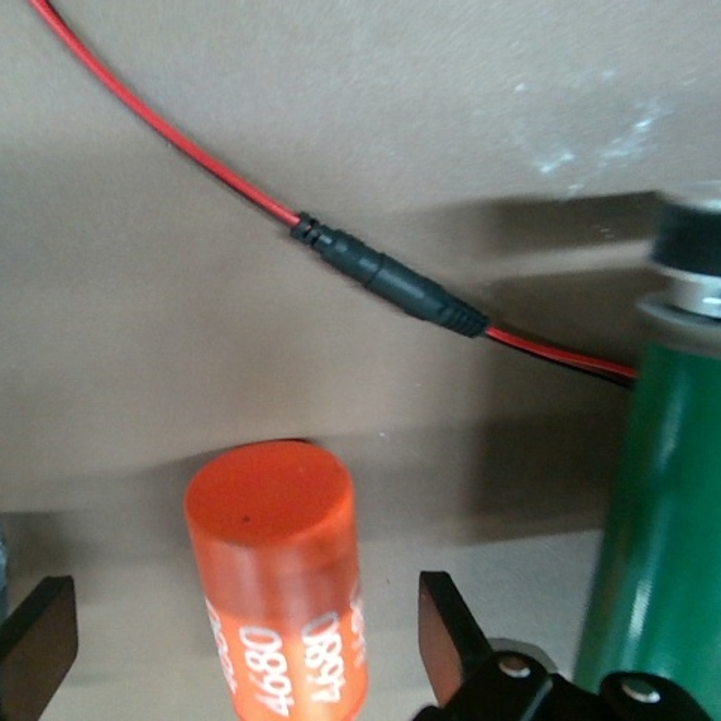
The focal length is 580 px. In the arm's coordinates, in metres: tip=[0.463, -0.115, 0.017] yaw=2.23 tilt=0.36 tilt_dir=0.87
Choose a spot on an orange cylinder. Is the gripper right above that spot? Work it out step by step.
Orange cylinder: at (274, 579)
Going straight down, the gripper lands at: (250, 587)
Error right in the image ≈ 0.007 m
Error up in the image ≈ 0.016 m
Image right, in the arm's axes = (cos(yaw), sin(yaw)) = (cos(2.23), sin(2.23)) = (-0.612, 0.790)
Image up, in the arm's axes = (-sin(yaw), cos(yaw)) = (-0.790, -0.612)
Move = error right · image right + error up · image up = 0.007 · (-0.612, 0.790) + 0.016 · (-0.790, -0.612) = (-0.017, -0.004) m
Target = tip + move = (0.463, -0.115) + (-0.017, -0.004) = (0.446, -0.119) m
Distance to move = √((-0.017)² + (-0.004)²) = 0.017 m
Lined up (within 0.02 m)? 0.017 < 0.02, so yes
